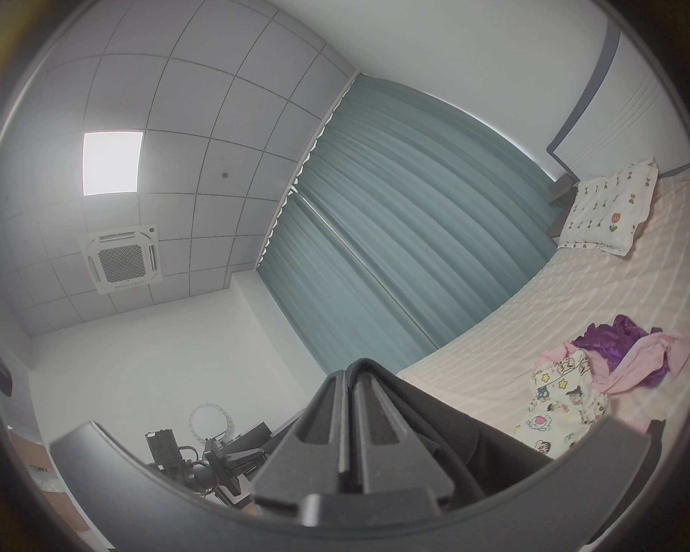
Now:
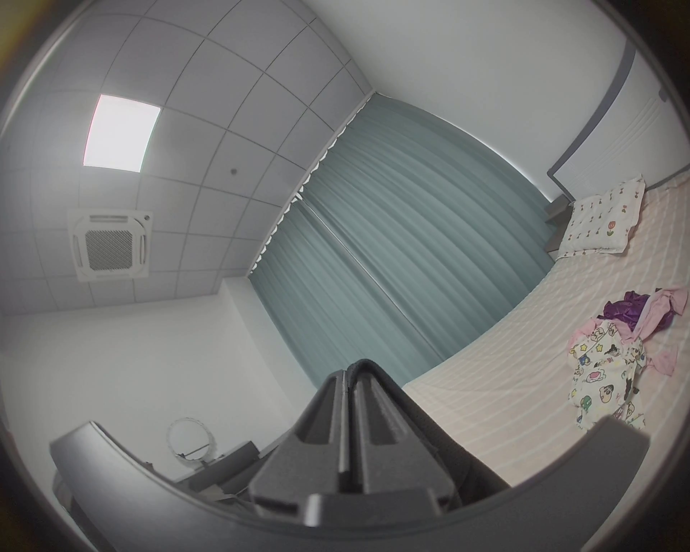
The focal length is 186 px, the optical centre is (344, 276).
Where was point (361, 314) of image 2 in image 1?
[359, 303]
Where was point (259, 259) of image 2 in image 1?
[264, 252]
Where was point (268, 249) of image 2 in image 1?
[272, 242]
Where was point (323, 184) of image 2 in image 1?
[316, 175]
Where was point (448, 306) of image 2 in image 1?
[442, 294]
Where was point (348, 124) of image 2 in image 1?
[334, 110]
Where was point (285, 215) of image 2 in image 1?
[283, 208]
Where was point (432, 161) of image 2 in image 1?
[422, 142]
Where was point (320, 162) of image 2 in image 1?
[311, 152]
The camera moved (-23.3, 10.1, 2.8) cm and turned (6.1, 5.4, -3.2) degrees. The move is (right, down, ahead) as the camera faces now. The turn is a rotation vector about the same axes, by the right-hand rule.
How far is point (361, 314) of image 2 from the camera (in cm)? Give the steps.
Same point in image 1: (359, 303)
Lens distortion: small
With the camera's turn undone = (359, 303) rotated by (-6.1, -5.4, 3.2) degrees = (339, 324)
Parallax in x = 339 - 361 = -22 px
Pixels from centre = 339 - 344 = -5 px
Depth = (focal length × move right - pixels from centre × move ahead) / parallax = (186 × (-23.3) - (-5) × 2.8) / (-22) = (-4333.8 - (-14)) / (-22) = -4319.8 / (-22) = 196.4 cm
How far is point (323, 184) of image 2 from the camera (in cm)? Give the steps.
Same point in image 1: (316, 175)
Lens distortion: too large to triangulate
Depth ≈ 214.9 cm
